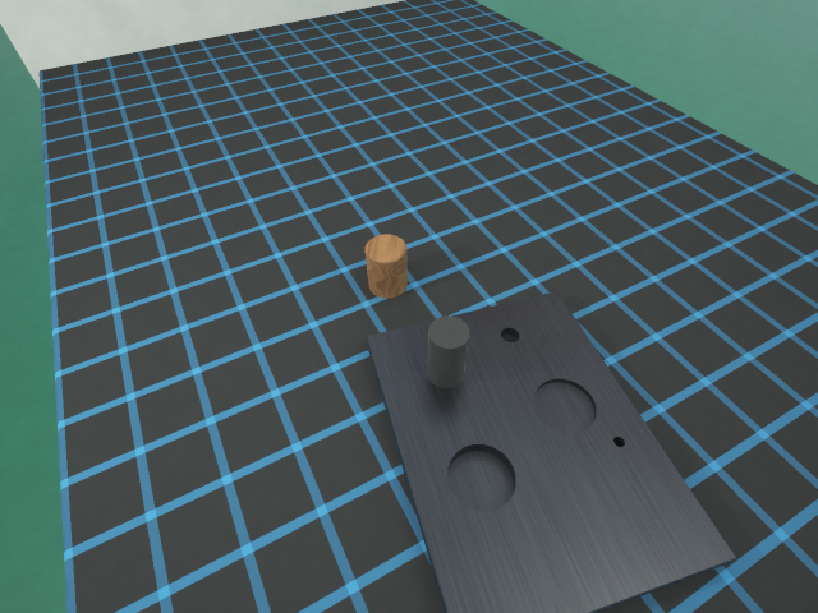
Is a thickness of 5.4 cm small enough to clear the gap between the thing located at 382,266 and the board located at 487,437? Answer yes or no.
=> No
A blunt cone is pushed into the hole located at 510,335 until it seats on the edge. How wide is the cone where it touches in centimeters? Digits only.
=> 1.2
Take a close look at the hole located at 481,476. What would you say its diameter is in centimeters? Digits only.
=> 3.7
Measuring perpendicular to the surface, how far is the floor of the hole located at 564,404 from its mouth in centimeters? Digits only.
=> 0.4
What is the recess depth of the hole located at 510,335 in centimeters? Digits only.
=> 0.7
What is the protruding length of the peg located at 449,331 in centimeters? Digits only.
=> 4.2
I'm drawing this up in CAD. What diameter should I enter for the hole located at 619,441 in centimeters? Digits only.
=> 0.6
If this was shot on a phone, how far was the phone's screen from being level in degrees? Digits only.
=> 41
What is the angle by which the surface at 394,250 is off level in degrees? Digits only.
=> 1
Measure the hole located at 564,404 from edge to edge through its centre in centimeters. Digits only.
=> 3.7
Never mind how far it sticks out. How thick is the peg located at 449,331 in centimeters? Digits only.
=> 2.3
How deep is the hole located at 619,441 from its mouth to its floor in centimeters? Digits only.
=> 0.9
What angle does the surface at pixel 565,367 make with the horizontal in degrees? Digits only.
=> 0
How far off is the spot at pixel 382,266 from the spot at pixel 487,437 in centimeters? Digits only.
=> 13.4
